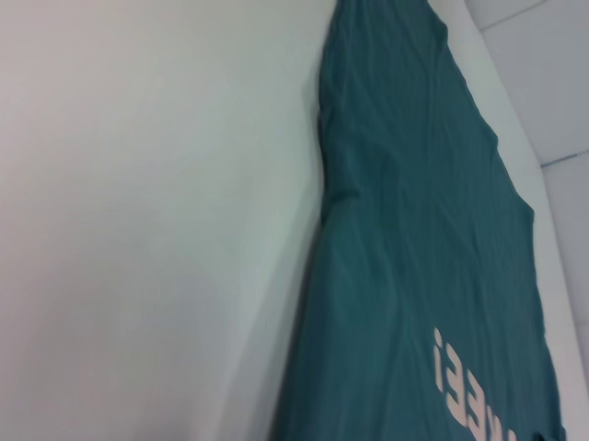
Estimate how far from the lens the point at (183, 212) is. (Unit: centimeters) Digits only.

21.7

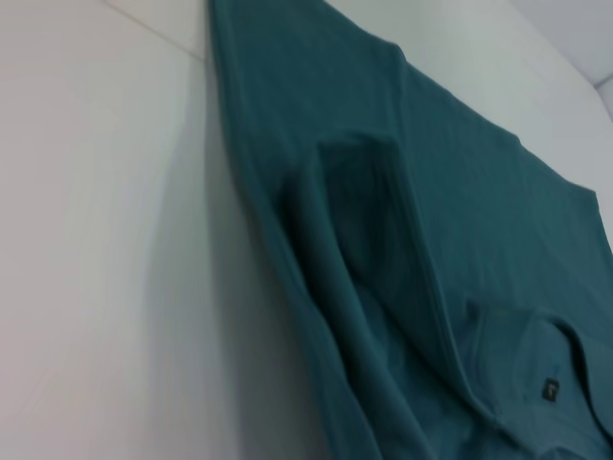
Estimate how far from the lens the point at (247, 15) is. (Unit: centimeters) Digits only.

37.7

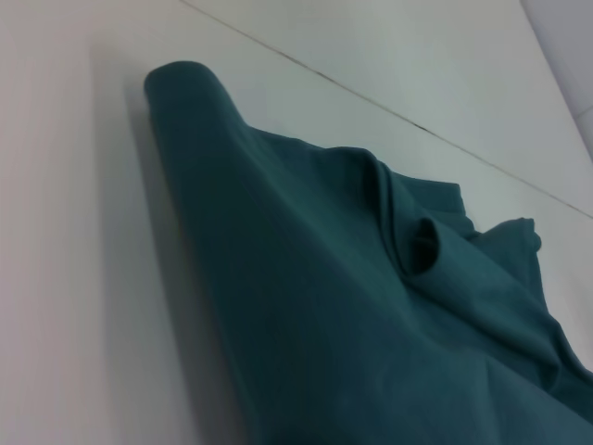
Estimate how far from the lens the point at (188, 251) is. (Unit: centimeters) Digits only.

22.5

